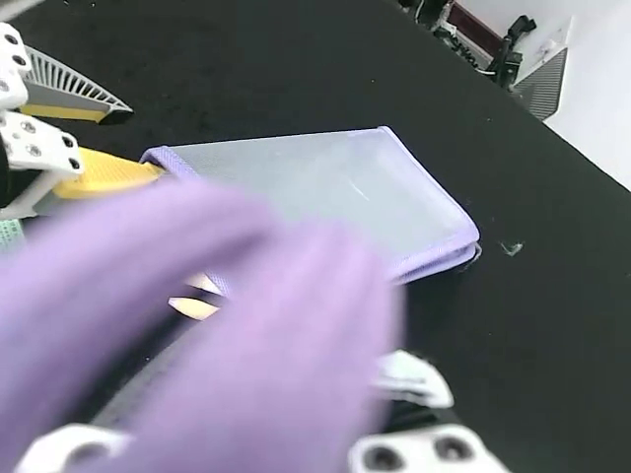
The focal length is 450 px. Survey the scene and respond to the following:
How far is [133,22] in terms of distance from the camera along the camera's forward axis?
328mm

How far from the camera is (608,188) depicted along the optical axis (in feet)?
1.492

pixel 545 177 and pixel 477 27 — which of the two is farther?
pixel 477 27

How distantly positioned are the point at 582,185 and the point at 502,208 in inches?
4.44

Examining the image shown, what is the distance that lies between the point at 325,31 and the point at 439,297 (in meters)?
0.246

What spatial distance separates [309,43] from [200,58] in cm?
9.7

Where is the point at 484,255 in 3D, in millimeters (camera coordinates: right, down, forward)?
(144, 19, 369)

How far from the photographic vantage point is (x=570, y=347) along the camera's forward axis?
1.207 ft

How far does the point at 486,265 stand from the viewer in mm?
366

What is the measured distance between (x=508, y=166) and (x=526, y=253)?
0.278 feet

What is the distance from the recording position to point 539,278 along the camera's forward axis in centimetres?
38.1

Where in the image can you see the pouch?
(325, 187)

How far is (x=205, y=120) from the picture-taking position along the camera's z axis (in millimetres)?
321

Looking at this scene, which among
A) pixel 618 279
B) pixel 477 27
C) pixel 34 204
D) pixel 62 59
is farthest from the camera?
pixel 477 27

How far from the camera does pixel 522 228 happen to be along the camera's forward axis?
1.292ft

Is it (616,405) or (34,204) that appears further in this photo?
(616,405)

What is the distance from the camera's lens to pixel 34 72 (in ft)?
0.665

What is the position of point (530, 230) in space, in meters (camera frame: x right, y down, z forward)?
(0.196, -0.002, 0.397)
